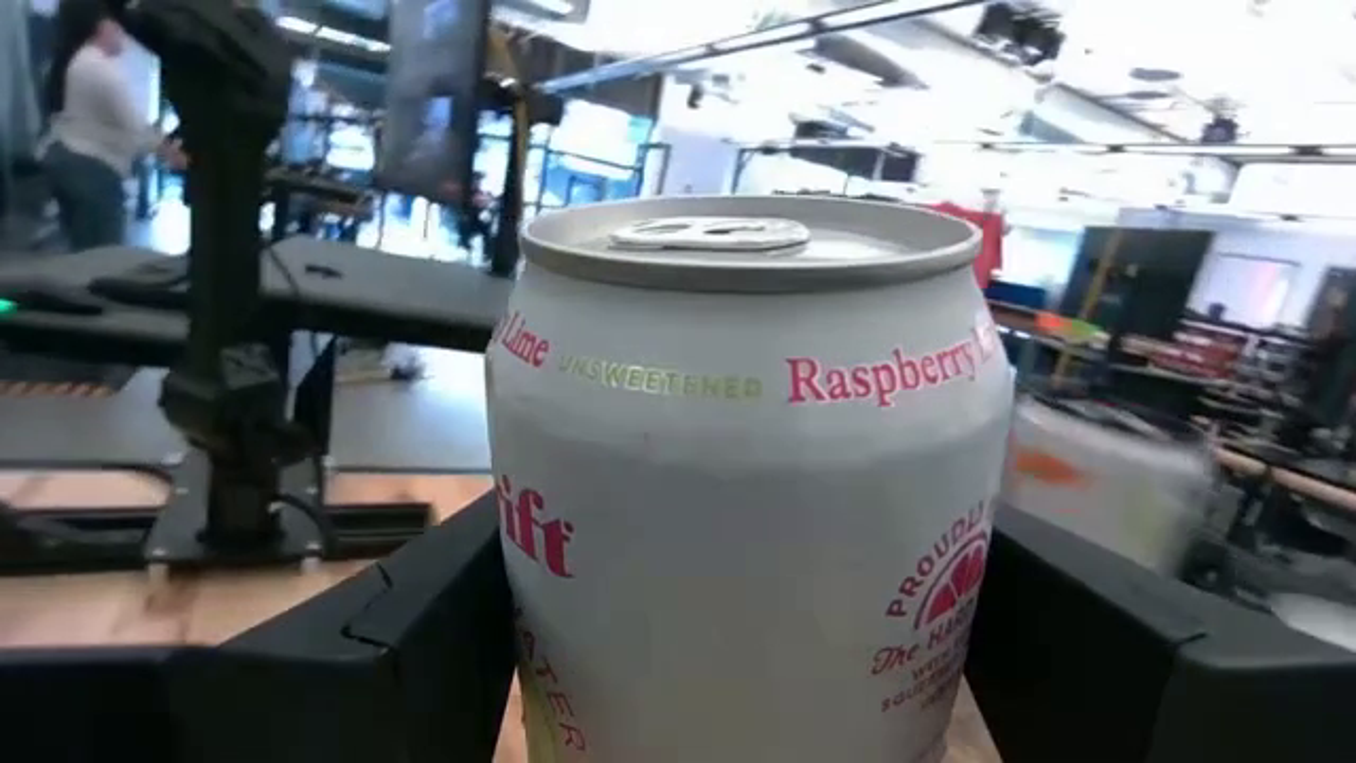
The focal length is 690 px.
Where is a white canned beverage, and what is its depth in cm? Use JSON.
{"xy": [751, 378], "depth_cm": 6.3}
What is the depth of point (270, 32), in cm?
47.5
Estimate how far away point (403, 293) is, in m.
1.089
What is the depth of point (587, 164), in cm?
537.6
